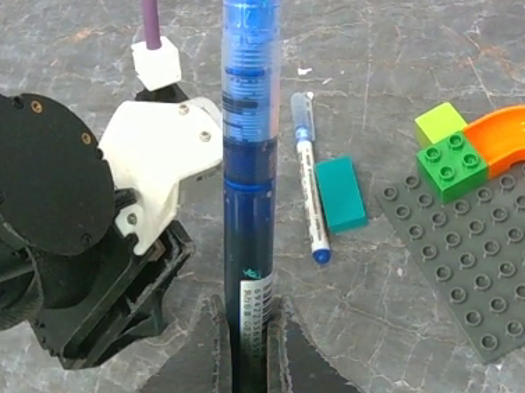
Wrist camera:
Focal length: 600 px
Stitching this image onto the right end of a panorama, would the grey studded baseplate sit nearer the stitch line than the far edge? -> no
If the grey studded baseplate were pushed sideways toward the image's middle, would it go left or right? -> left
